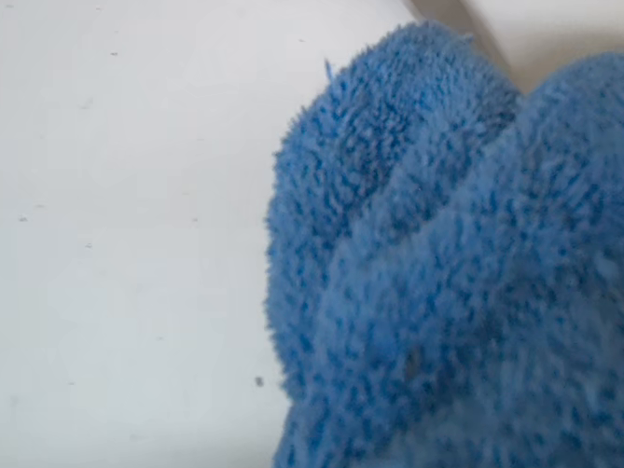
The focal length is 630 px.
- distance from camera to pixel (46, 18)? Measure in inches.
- 11.4 in.
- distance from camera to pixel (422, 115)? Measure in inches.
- 4.2 in.
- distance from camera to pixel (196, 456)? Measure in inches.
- 7.9 in.
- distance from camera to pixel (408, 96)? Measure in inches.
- 4.3 in.
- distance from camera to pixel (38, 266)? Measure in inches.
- 9.7 in.
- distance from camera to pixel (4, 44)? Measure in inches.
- 11.6 in.
